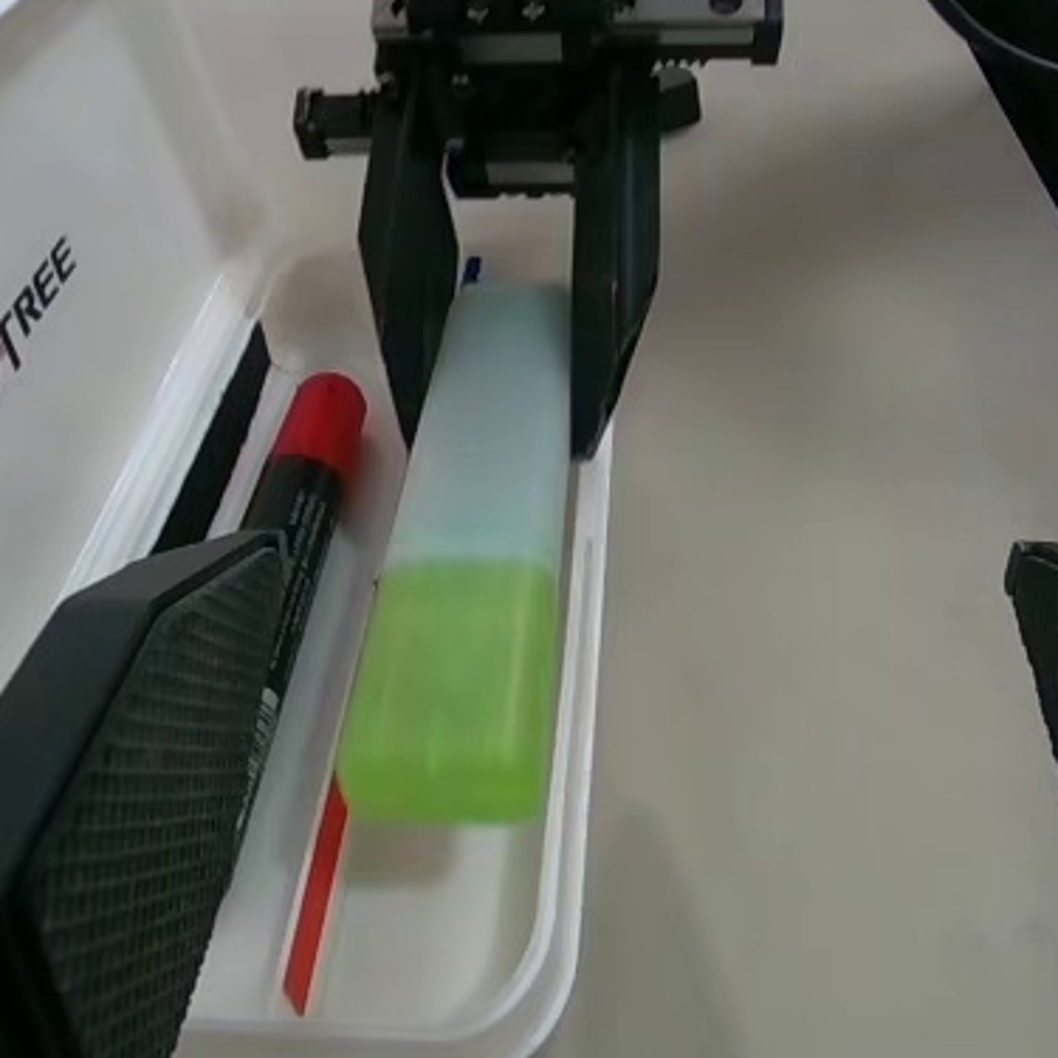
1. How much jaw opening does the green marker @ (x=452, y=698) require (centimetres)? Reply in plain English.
About 2.6 cm, judging by the image.
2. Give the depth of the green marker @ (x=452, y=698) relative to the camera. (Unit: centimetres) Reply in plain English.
Roughly 14.4 cm from the viewpoint.
